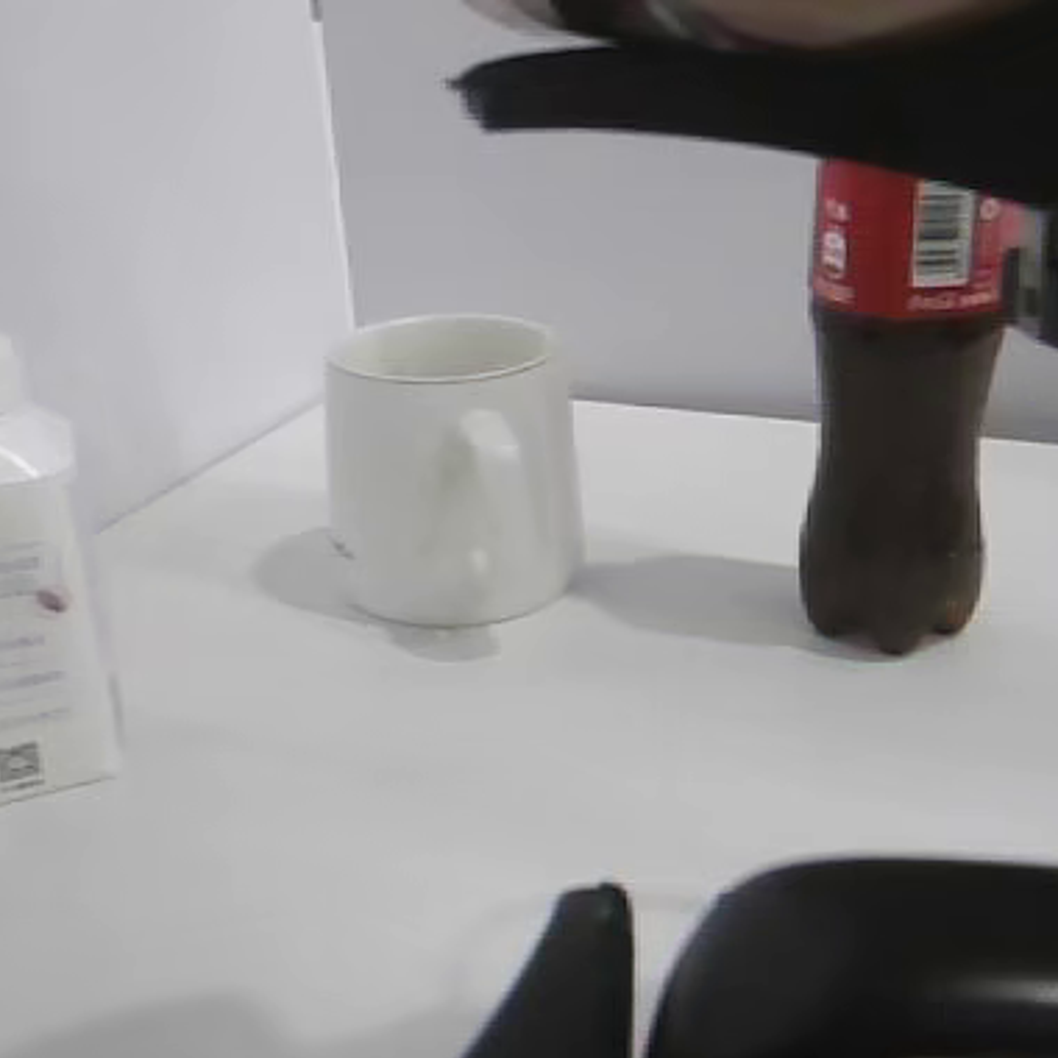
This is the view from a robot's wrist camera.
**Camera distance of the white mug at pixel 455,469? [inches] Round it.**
18 inches

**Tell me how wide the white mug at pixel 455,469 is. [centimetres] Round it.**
8 centimetres

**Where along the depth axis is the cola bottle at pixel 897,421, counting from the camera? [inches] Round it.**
17 inches

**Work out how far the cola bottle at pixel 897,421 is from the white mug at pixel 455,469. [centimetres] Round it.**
14 centimetres

